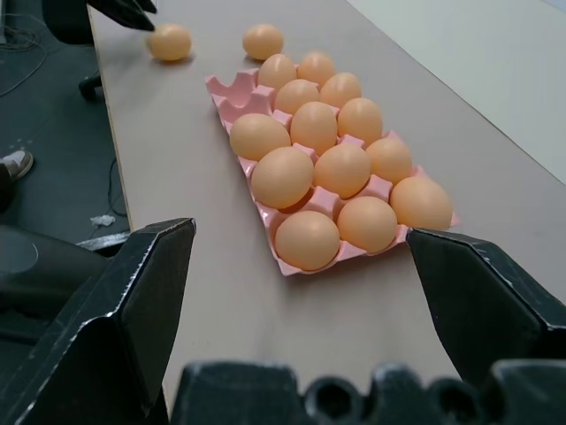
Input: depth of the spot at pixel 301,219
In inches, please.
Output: 9
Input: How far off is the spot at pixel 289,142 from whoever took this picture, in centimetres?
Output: 28
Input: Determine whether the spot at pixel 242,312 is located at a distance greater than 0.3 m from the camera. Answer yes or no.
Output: no
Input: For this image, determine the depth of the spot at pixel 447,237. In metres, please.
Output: 0.08
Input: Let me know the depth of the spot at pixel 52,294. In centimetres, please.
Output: 40
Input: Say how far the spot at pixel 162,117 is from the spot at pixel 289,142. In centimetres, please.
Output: 15
